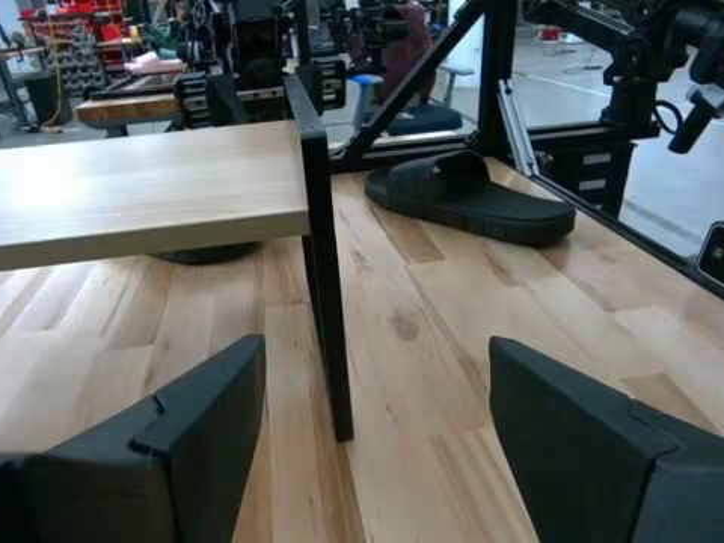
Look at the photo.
The surface at (184, 171) and the surface at (545, 153) are 0.66 m apart.
Seen from the camera, the surface at (184, 171) lies at a depth of 0.28 m.
The direct distance between the surface at (643, 450) and the surface at (398, 199) works out to 0.53 m.
The surface at (139, 293) lies at roughly 0.45 m from the camera.
